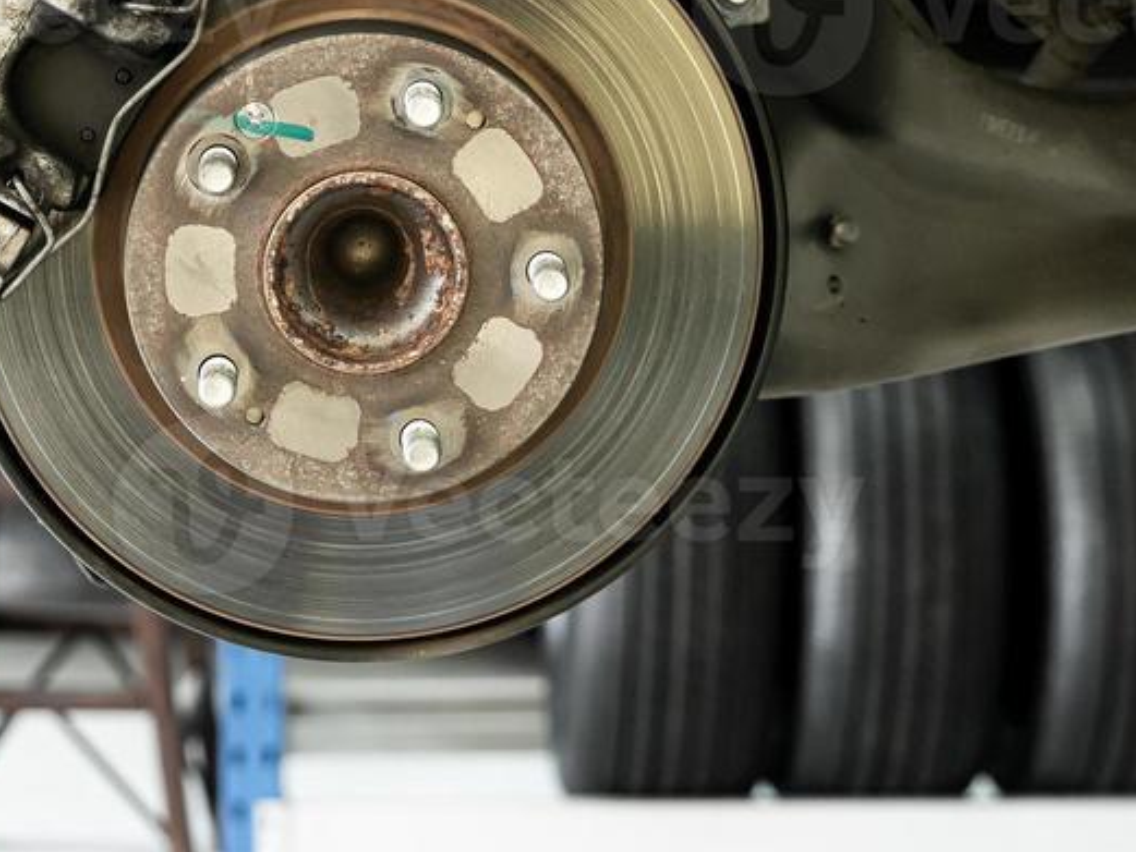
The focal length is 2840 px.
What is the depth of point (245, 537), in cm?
100.3
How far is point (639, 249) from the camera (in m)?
0.998
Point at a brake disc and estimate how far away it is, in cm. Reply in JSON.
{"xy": [400, 269], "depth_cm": 99.2}
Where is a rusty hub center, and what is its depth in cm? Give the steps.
Pixel: (360, 260)
Opposite edges: (182, 439), (539, 75)
Span in pixels = sqrt((539 - 182)^2 + (439 - 75)^2) = 510 px
Real span ≈ 17.7 cm
Distance = focal length * real span / span in pixels = 2840 * 17.7 / 510 = 98.6 cm
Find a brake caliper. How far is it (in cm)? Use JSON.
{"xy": [46, 51], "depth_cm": 97.4}
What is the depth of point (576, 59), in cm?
99.1
